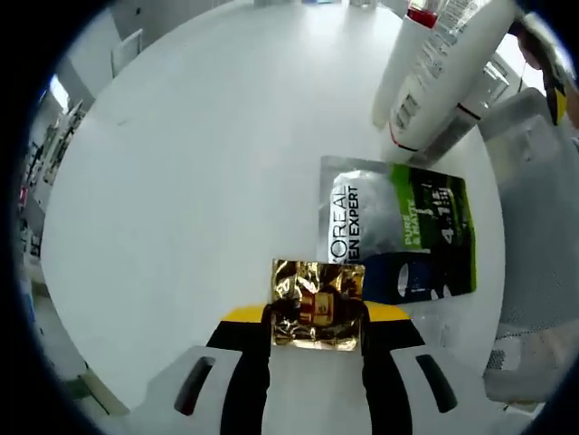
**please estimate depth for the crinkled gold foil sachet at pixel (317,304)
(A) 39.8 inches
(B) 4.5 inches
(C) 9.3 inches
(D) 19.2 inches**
B

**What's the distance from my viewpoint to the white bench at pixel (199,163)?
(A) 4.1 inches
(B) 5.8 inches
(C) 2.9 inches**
B

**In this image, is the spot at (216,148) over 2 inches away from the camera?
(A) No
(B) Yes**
B

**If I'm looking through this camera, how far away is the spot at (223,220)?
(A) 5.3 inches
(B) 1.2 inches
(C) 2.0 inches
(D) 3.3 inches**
A

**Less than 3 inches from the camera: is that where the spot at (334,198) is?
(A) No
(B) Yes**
A

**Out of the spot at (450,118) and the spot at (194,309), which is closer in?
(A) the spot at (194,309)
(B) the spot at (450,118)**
B

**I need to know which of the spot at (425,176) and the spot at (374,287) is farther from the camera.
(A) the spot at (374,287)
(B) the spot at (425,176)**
B

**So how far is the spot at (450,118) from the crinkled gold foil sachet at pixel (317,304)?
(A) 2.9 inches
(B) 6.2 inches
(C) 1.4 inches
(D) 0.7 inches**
B

